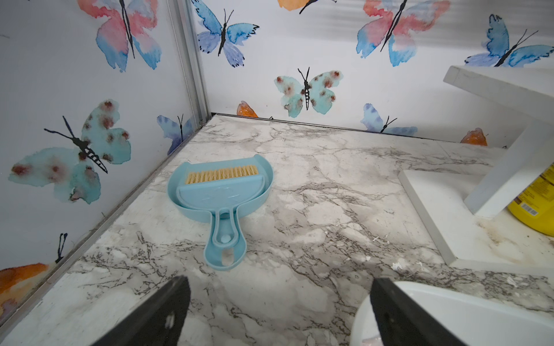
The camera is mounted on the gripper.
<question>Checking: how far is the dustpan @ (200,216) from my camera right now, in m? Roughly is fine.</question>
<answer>Somewhere near 0.23 metres.</answer>
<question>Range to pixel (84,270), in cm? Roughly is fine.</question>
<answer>It's 20 centimetres away.</answer>
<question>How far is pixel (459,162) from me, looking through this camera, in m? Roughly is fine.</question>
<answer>Roughly 0.38 metres.</answer>
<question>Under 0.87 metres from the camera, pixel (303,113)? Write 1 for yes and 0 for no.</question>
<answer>1</answer>
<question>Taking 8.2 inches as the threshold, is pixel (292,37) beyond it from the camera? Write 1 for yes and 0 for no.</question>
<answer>1</answer>
